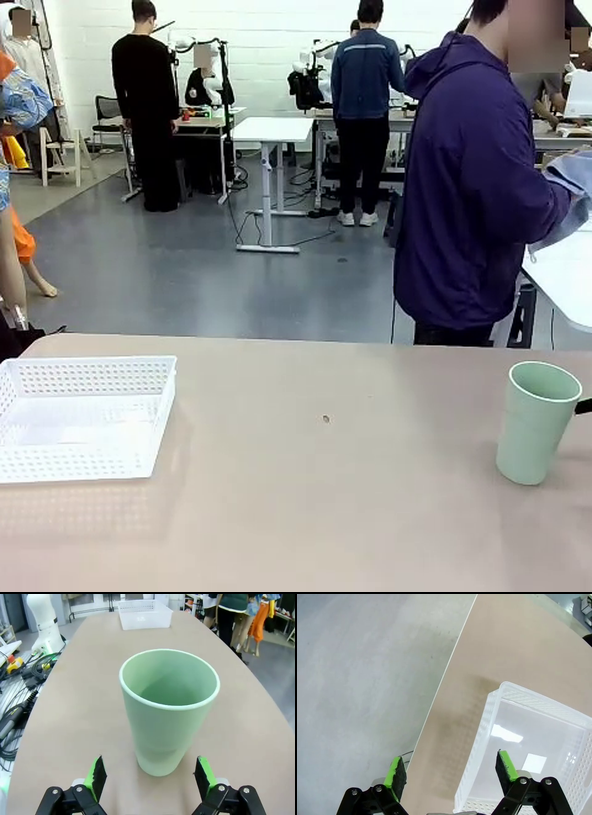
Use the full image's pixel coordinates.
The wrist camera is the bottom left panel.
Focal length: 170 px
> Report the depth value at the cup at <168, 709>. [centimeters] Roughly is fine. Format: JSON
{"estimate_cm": 11}
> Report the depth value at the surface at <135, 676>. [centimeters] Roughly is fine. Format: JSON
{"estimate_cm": 17}
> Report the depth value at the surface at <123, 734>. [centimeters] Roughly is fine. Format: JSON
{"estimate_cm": 28}
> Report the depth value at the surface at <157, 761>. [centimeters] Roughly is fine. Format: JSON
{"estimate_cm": 18}
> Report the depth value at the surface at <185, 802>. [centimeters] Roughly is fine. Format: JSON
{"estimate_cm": 21}
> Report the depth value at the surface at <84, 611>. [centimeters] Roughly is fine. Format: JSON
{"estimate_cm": 324}
